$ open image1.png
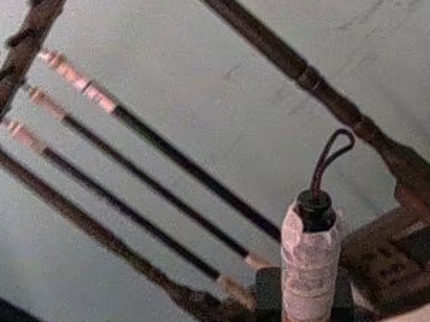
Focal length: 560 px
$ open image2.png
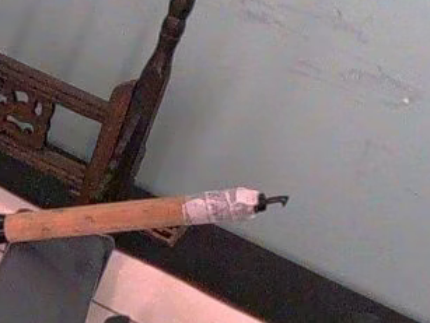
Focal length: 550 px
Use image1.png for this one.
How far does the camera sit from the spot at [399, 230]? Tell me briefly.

Approximately 33.3 cm.

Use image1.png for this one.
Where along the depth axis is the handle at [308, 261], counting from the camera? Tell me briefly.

It's 14.0 cm away.

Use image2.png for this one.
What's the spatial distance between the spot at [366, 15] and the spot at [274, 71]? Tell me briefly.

~7.5 cm

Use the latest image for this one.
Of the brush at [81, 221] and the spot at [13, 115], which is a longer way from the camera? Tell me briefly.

the spot at [13, 115]

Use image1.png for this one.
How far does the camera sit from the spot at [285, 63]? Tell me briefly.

28.1 cm.

